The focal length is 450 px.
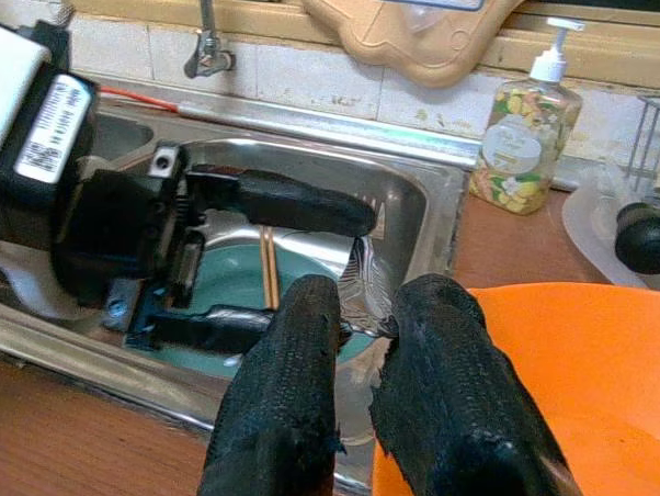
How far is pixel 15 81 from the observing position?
4.44 inches

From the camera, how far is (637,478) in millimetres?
214

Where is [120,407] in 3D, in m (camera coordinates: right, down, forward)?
(-0.114, 0.087, 0.237)

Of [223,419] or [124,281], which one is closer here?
[223,419]

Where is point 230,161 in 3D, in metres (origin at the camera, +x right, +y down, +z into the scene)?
(-0.137, -0.118, 0.604)

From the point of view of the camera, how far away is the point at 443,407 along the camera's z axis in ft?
0.20

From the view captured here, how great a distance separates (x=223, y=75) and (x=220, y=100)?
0.124 feet

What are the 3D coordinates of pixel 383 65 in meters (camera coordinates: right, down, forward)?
(0.070, -0.241, 0.579)

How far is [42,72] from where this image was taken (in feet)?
0.39

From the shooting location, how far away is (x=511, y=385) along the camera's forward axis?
0.06 m

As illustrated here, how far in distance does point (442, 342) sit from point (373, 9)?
0.57 metres

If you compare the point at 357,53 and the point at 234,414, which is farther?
the point at 357,53

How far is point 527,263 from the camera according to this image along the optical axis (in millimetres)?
391

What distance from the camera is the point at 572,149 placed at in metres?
0.54

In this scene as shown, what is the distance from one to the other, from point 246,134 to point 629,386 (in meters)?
0.53

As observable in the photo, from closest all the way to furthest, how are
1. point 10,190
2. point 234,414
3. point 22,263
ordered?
1. point 234,414
2. point 10,190
3. point 22,263

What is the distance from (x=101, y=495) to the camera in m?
0.20

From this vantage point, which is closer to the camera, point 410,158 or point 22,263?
point 22,263

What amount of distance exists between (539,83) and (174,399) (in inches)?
16.73

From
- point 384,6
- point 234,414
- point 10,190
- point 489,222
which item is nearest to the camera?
point 234,414

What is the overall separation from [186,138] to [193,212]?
436mm

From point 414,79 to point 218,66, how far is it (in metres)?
0.28

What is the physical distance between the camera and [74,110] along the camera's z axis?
0.12 m
